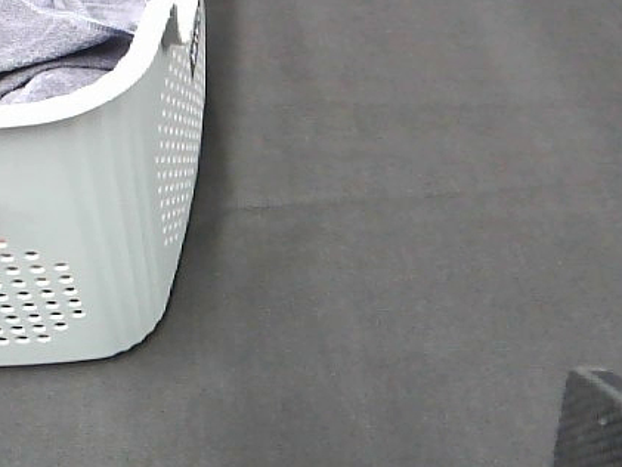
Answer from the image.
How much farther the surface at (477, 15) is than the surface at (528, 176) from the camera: 11.6 centimetres.
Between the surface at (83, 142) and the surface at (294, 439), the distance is 19.8 centimetres.
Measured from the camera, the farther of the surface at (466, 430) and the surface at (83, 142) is the surface at (466, 430).
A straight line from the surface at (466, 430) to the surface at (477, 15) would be 37.1 centimetres long.
